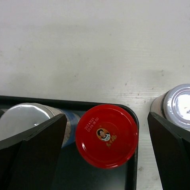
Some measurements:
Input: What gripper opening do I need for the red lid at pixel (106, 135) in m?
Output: About 0.065m.
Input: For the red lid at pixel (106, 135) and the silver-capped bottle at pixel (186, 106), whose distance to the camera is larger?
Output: The silver-capped bottle.
